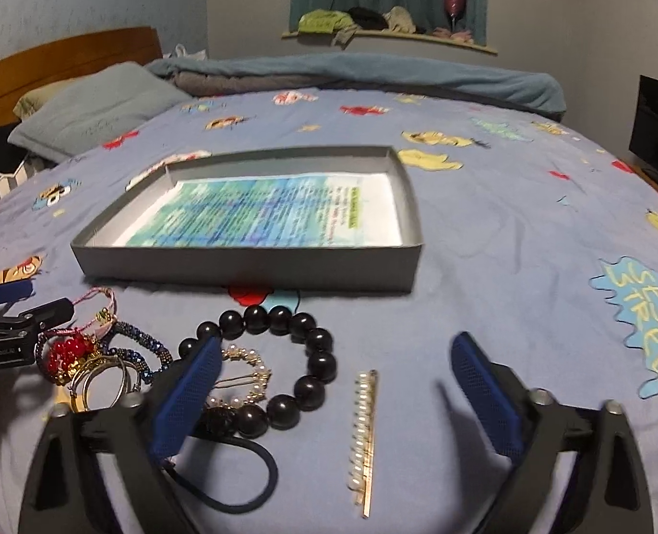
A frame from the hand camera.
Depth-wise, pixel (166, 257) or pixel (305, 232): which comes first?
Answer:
Pixel (166, 257).
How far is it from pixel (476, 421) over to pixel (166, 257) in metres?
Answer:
Roughly 0.208 m.
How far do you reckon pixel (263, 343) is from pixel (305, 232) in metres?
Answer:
Roughly 0.114 m.
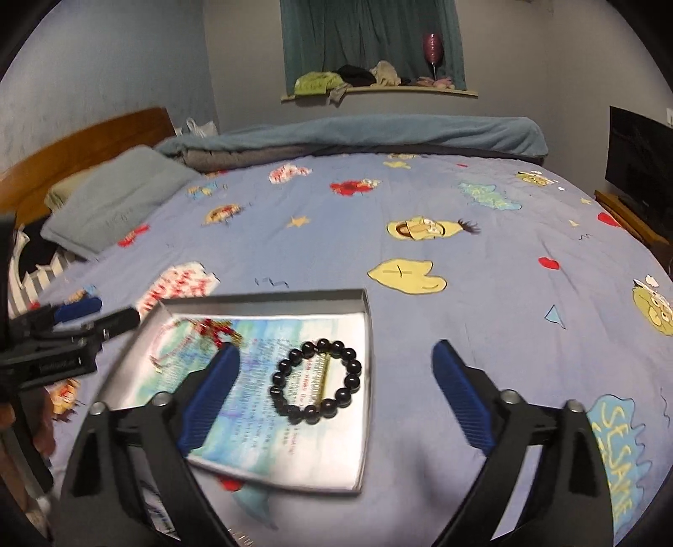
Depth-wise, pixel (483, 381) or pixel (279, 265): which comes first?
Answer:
Pixel (483, 381).
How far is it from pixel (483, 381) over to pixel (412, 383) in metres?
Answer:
Roughly 0.142 m.
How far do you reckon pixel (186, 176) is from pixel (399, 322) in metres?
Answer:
Roughly 1.129 m.
